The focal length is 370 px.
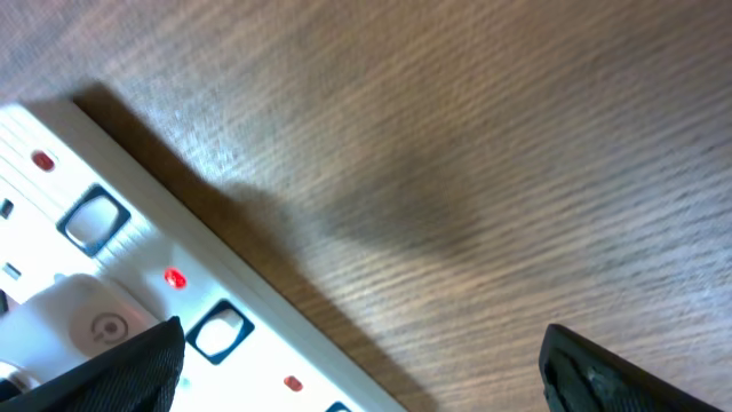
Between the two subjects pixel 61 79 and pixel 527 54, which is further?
pixel 61 79

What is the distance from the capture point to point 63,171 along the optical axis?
4.34 inches

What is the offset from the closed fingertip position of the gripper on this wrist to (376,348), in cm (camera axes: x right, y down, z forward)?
(0.6, 2.0, 4.6)

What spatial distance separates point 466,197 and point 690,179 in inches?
2.32

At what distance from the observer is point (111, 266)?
0.117m

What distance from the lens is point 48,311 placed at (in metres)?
0.101

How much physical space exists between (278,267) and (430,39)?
0.297 ft

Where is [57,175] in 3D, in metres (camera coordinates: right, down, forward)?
(-0.092, -0.009, 0.111)

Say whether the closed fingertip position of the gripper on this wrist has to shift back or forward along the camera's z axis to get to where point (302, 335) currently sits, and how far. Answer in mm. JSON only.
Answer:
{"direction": "forward", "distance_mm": 36}

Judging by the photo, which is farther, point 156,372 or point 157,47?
point 157,47

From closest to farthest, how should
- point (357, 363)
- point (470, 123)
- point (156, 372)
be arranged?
point (156, 372), point (470, 123), point (357, 363)

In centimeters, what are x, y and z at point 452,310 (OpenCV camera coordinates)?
(3.1, 3.7, 12.8)

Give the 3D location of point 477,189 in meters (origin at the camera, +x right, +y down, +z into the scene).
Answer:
(0.034, -0.005, 0.111)

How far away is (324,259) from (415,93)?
0.063 metres

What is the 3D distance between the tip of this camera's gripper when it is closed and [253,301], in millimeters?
47

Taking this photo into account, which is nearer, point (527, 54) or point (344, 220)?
point (527, 54)

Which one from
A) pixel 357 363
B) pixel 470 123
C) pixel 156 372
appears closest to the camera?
pixel 156 372

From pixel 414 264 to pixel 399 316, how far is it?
22 mm

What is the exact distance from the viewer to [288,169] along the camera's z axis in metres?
0.120

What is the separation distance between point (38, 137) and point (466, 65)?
0.407 feet

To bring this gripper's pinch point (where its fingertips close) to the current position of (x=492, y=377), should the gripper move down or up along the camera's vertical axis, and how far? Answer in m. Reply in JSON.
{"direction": "down", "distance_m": 0.028}

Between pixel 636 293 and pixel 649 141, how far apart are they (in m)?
0.048

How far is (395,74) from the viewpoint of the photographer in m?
0.104

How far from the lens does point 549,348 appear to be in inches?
3.59

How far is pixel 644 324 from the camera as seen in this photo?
4.62 inches

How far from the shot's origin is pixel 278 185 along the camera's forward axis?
123 mm

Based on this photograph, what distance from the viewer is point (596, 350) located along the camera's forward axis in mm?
75
